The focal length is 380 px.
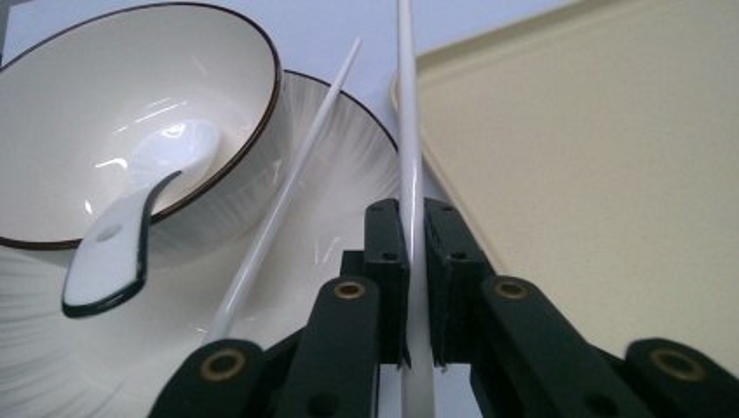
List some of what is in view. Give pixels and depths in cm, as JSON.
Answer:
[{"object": "white plate", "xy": [349, 147], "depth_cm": 18.5}, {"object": "white spoon", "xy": [122, 232], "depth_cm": 9.0}, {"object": "dark-rimmed white bowl", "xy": [131, 79], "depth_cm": 16.6}, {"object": "white chopstick", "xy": [410, 105], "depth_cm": 12.4}]

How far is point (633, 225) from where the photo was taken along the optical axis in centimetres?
16.8

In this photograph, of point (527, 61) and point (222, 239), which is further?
point (527, 61)

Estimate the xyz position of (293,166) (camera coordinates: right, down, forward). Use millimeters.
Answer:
(-38, -21, 189)

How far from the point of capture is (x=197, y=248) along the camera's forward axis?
0.125 m

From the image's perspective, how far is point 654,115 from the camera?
0.199m

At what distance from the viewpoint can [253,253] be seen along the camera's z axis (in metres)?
0.170

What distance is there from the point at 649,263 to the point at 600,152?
0.197 feet

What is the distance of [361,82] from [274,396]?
19.8 cm

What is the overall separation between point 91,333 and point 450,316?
156 mm

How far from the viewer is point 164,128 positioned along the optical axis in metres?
0.176

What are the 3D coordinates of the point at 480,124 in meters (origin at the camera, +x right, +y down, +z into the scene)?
(0.059, -0.046, 0.203)

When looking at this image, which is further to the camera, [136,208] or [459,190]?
[459,190]

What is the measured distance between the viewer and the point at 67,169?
0.154m

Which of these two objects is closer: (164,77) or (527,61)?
(164,77)

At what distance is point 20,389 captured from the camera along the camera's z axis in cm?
13.4

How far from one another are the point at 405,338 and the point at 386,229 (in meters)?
0.025

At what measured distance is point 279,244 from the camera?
0.171 m
